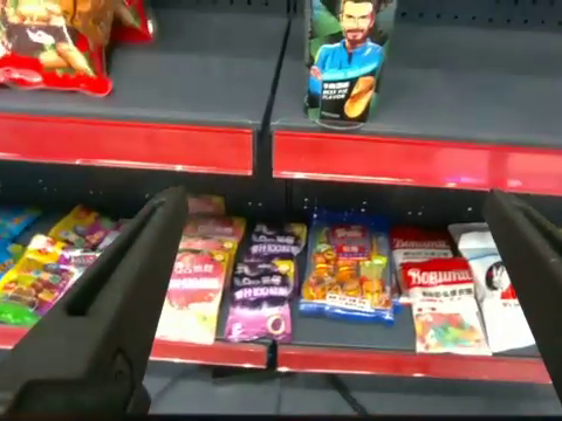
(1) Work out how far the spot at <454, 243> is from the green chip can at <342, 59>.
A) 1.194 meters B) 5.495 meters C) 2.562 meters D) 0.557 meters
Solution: D) 0.557 meters
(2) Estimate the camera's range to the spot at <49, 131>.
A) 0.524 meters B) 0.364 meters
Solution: B) 0.364 meters
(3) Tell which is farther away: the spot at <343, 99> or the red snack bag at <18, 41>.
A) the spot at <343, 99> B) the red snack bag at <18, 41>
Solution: B) the red snack bag at <18, 41>
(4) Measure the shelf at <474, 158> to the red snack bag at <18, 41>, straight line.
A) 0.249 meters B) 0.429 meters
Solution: B) 0.429 meters
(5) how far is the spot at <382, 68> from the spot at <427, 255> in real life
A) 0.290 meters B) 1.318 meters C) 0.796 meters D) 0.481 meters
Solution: D) 0.481 meters
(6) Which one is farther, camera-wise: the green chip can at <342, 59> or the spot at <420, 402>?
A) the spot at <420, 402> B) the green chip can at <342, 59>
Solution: A) the spot at <420, 402>
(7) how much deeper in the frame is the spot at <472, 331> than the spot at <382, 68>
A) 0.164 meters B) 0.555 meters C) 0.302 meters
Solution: C) 0.302 meters
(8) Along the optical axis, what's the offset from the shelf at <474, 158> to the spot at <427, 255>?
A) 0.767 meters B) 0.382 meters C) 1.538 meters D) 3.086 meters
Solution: B) 0.382 meters
